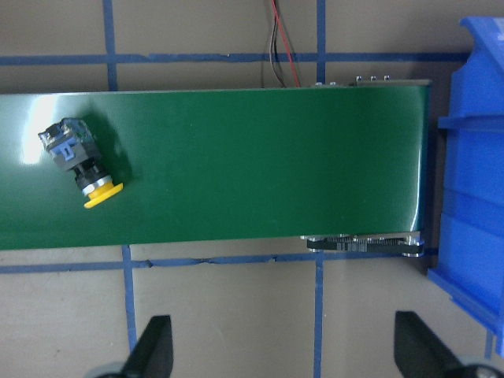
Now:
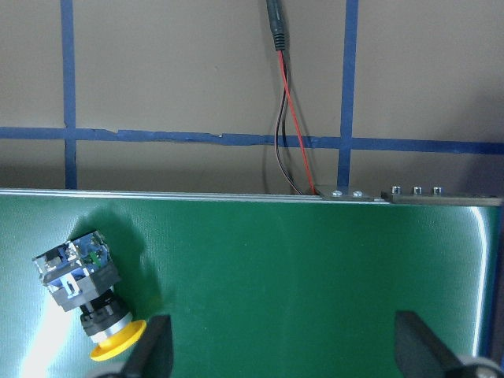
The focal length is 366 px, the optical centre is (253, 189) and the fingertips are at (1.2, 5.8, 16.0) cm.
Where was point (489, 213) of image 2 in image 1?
[421, 91]
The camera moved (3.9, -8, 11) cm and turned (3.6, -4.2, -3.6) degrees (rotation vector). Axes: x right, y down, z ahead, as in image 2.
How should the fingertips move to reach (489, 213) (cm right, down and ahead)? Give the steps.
In image 1: (421, 91)
Lens distortion: small
Without the rotation = (421, 91) rotated by (-3.6, 4.2, 3.6) degrees = (457, 124)
Shift in y = 124 - 213 = -89 px
Pixels from centre = 124 - 189 = -65 px
Depth = (focal length * move down - pixels from centre * move ahead) / shift = (366 * (-8) - (-65) * 11) / (-89) = (-2928 - (-715)) / (-89) = -2213 / (-89) = 24.9 cm
Right of the camera = (x - centre x) * depth / focal length = (489 - 253) * 24.9 / 366 = 16.1 cm
Down from the camera = (y - centre y) * depth / focal length = (213 - 189) * 24.9 / 366 = 1.6 cm
From the fingertips = (right, down, depth) - fingertips = (16.1, 1.6, 24.9) - (1.2, 5.8, 16.0) = (14.9, -4.2, 8.9) cm
Would the fingertips close on that exact spot? no
